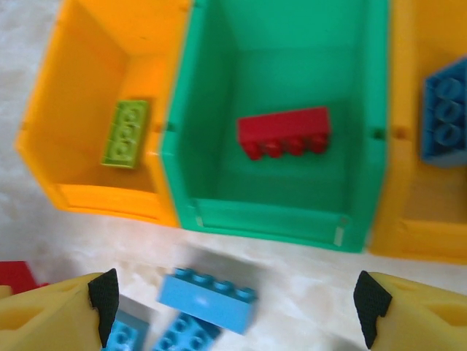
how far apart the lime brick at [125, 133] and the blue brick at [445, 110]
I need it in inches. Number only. 9.9
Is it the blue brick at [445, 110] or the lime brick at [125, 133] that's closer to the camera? blue brick
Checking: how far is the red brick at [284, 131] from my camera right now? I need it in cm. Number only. 19.8
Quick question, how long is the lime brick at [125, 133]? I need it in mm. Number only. 66
